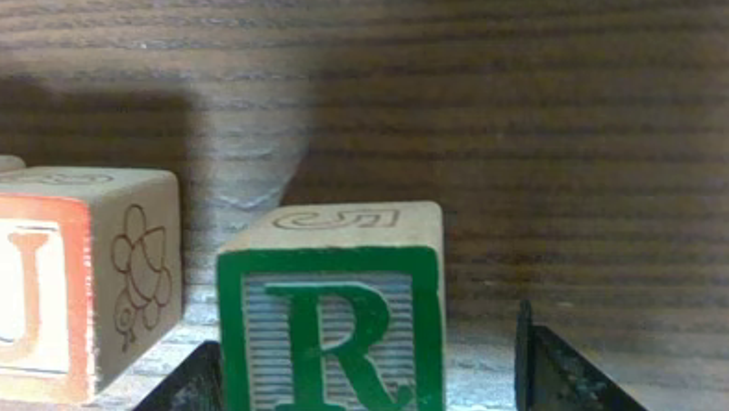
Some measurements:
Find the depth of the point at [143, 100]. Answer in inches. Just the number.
4.3
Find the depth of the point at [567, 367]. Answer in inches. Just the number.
3.2
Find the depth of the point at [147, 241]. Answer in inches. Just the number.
3.9
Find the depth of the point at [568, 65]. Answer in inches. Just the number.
3.9
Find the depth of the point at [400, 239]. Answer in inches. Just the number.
3.1
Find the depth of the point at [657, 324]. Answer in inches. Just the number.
4.1
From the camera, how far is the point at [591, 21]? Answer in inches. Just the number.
3.8
